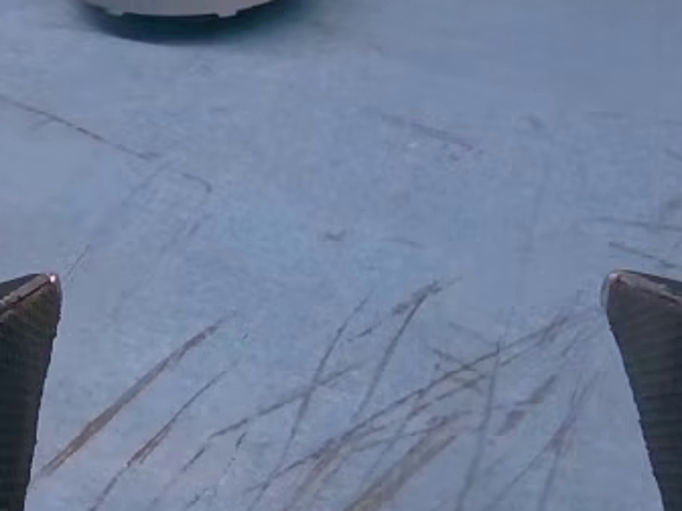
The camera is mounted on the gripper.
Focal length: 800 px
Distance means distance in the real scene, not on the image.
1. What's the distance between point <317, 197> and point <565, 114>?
About 8 centimetres
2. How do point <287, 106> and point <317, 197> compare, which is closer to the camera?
Point <317, 197>
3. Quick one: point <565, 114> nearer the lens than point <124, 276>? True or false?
False
